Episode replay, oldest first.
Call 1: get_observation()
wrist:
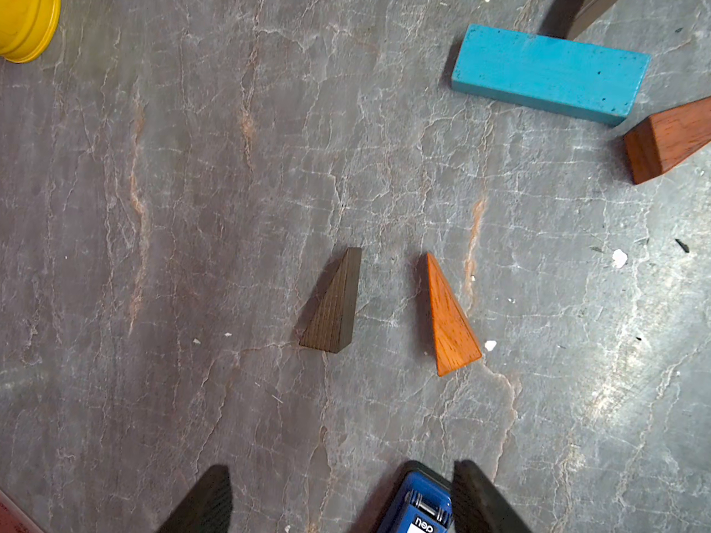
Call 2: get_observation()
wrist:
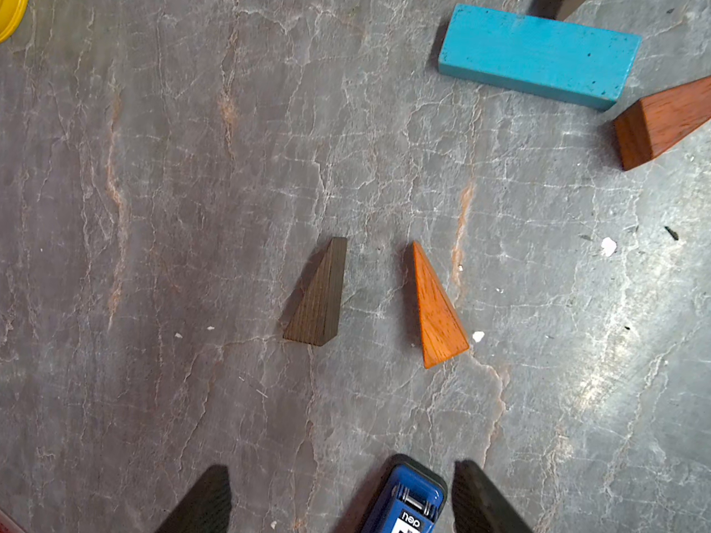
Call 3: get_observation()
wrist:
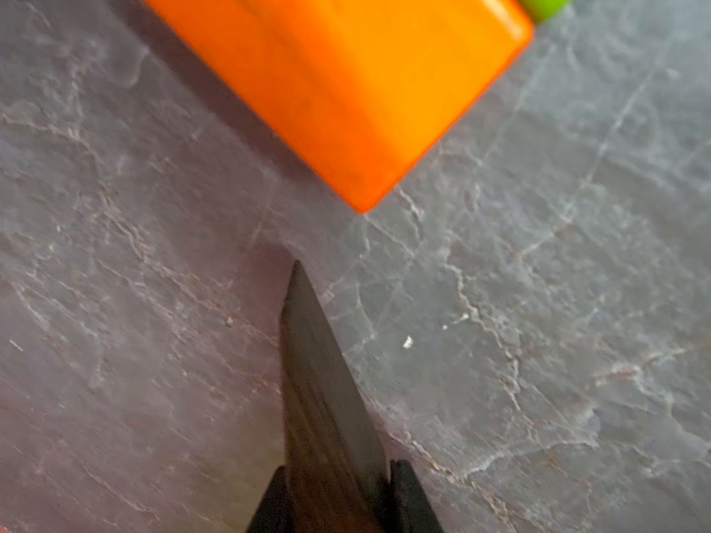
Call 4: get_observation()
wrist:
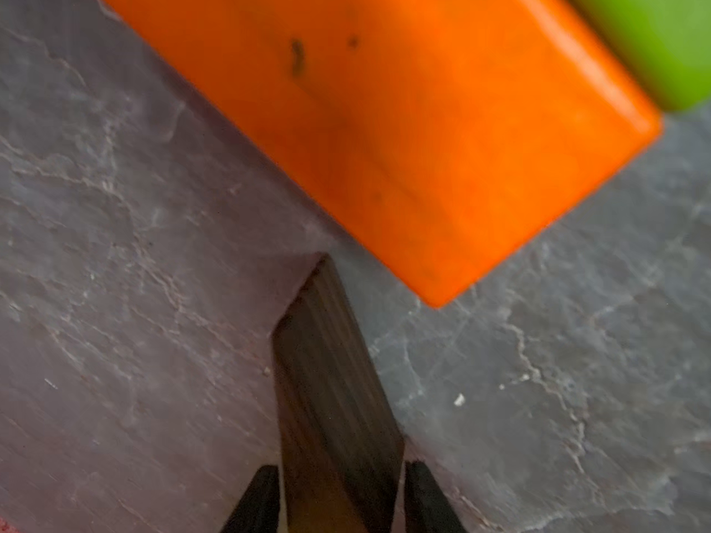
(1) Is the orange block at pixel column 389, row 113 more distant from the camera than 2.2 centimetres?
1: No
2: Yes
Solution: 2
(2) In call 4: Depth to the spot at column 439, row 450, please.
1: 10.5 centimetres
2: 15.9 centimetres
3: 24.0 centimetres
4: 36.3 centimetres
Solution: 1
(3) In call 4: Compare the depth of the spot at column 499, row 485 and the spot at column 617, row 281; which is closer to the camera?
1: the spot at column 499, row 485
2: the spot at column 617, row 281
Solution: 2
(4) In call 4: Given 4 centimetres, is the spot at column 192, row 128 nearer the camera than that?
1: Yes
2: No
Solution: 2
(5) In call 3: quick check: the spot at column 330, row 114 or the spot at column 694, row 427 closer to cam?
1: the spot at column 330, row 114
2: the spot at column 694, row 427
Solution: 1
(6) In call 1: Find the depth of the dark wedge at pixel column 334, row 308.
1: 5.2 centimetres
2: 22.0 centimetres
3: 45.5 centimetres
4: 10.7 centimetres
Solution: 2
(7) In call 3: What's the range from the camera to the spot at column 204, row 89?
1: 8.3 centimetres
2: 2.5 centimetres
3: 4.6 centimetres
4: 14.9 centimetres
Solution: 1
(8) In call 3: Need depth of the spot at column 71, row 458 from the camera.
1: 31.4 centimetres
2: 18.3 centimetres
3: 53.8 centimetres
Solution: 2
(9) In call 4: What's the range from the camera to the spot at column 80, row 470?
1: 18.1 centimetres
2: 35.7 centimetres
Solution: 1
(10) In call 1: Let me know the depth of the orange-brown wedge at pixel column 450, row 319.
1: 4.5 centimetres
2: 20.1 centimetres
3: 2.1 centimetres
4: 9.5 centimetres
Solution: 2
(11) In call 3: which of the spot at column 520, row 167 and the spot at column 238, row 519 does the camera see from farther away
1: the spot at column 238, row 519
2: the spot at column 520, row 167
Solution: 1
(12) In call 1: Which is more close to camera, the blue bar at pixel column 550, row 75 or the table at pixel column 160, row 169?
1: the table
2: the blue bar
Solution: 2
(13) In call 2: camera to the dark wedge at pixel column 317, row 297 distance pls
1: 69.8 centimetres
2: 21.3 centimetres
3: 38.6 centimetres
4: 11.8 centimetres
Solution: 2
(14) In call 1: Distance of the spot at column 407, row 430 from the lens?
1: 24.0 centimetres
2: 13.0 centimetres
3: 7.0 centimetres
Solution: 1
